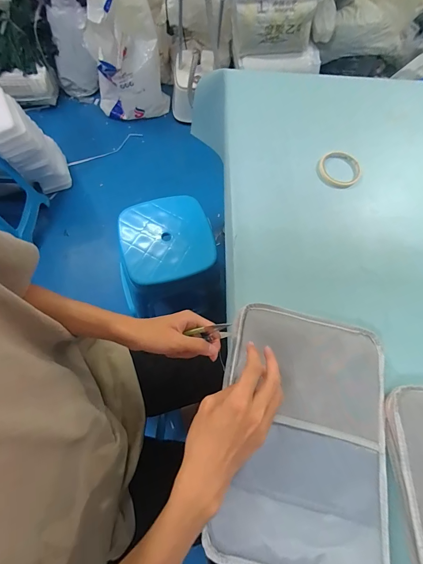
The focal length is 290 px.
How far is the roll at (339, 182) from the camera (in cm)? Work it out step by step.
Edges: (316, 170), (361, 170)
True size ≈ 9.5 cm
Apparent size = 361 − 316 = 45 px
Distance = focal length × true size ÷ apparent size = 290 × 9.5 ÷ 45 = 61.2 cm
